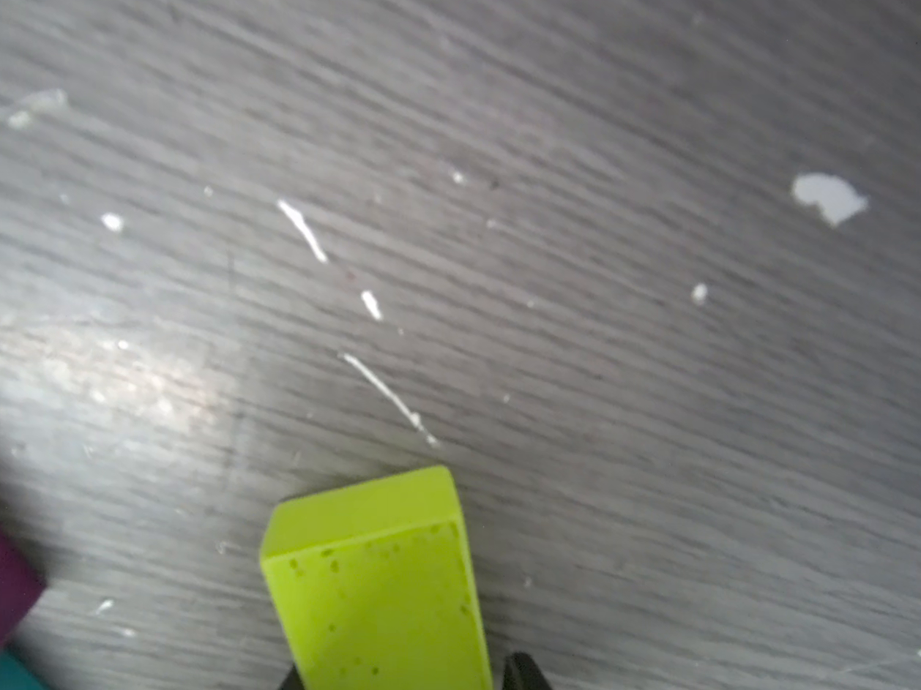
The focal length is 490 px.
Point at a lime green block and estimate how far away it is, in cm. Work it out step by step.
Position in the image: (367, 559)
Edges: (300, 675), (482, 632)
Span in pixels = sqrt((482 - 300)**2 + (675 - 632)**2) = 187 px
Real span ~ 2.9 cm
Depth = focal length * real span / span in pixels = 490 * 2.9 / 187 = 7.6 cm
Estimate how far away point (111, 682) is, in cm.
9.2
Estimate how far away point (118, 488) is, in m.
0.08
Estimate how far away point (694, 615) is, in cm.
9.6
